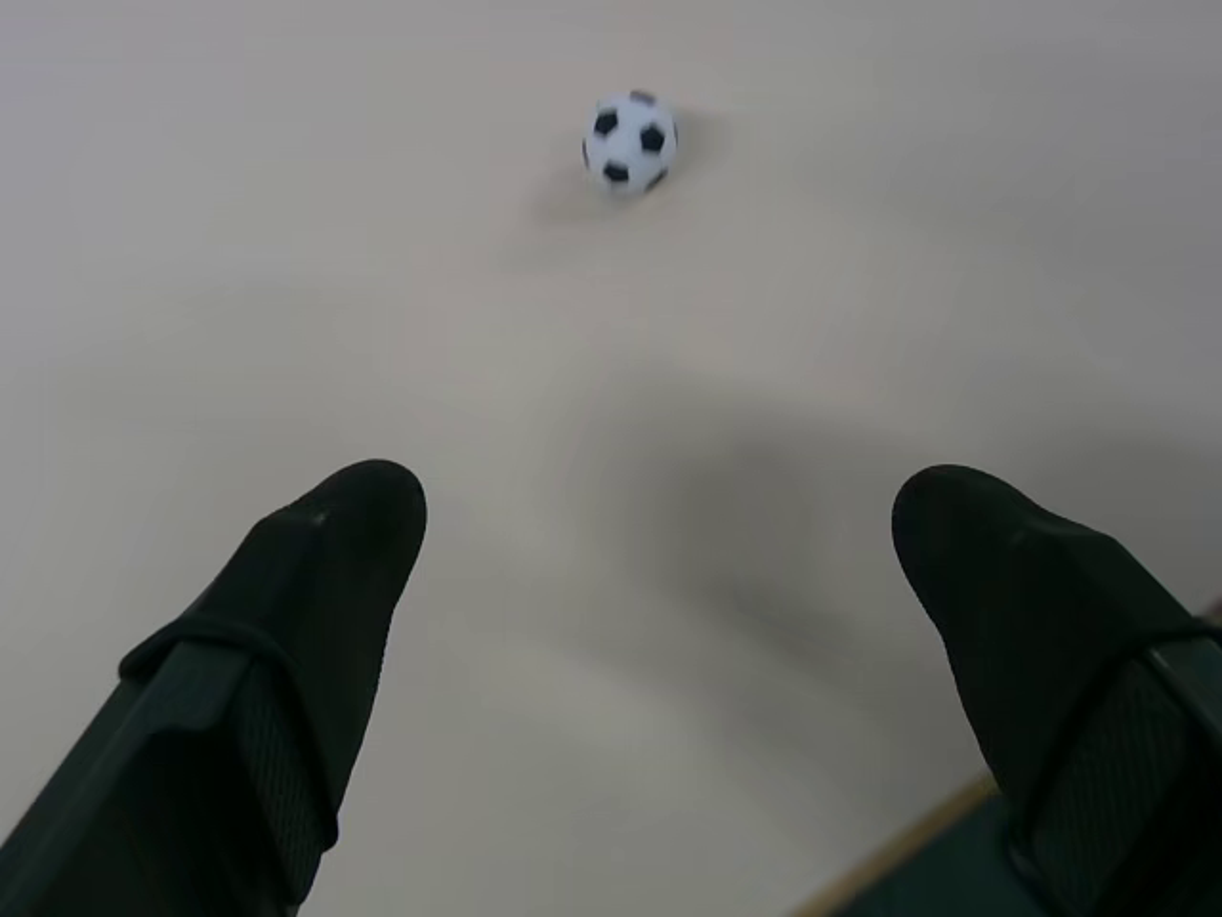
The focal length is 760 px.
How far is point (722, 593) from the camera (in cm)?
12.6
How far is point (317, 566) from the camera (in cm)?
7.2
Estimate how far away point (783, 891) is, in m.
0.103
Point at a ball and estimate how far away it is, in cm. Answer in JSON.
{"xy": [632, 142], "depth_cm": 18.6}
